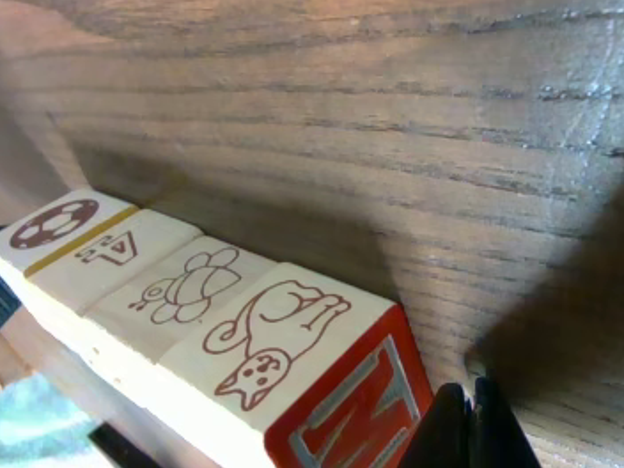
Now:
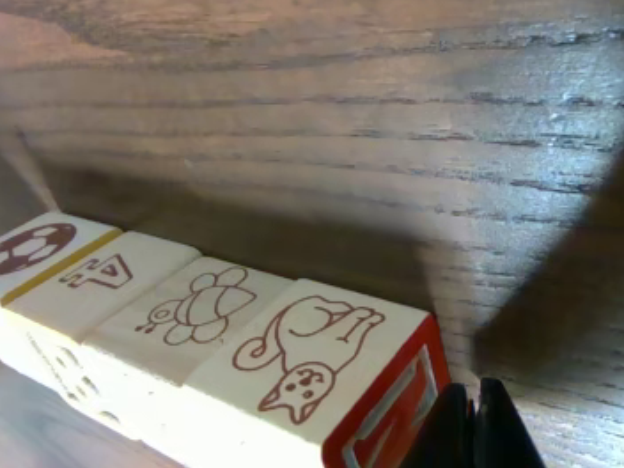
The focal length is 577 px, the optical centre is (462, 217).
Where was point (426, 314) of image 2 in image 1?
[392, 304]
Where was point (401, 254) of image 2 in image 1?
[365, 243]
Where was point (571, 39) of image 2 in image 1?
[486, 27]
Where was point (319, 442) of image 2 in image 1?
[263, 429]
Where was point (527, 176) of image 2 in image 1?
[462, 170]
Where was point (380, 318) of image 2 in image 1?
[346, 306]
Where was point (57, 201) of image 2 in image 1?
[88, 178]
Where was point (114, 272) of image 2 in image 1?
[122, 249]
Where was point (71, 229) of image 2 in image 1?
[94, 206]
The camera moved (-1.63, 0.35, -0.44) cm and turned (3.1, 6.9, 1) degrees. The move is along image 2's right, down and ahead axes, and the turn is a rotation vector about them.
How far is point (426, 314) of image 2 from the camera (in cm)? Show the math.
Match in image 1: (392, 304)
Lens distortion: small
With the camera's turn undone = (392, 304) rotated by (-3.1, -6.9, -1) degrees = (321, 340)
Shift in x = 321 - 426 = -105 px
Pixels from centre = 321 - 462 = -141 px
Depth = (focal length × move right - pixels from centre × move ahead) / shift = (577 × (-1.63) - (-141) × (-0.44)) / (-105) = (-940.51 - 62.04) / (-105) = -1002.55 / (-105) = 9.5 cm
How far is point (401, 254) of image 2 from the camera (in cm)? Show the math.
Match in image 1: (365, 243)
Lens distortion: small
With the camera's turn undone = (365, 243) rotated by (-3.1, -6.9, -1) degrees = (292, 278)
Shift in x = 292 - 401 = -109 px
Pixels from centre = 292 - 462 = -170 px
Depth = (focal length × move right - pixels from centre × move ahead) / shift = (577 × (-1.63) - (-170) × (-0.44)) / (-109) = (-940.51 - 74.8) / (-109) = -1015.31 / (-109) = 9.3 cm
